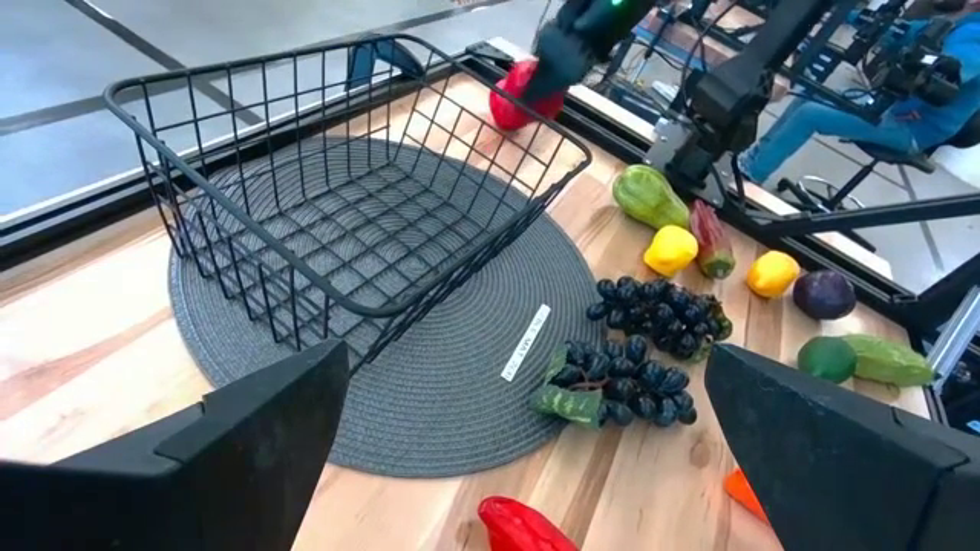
What is the distance that the fingertips are from the red bell pepper at 512,522 (centimetres)? A rough figure will do. Format: JSON
Answer: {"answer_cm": 22}
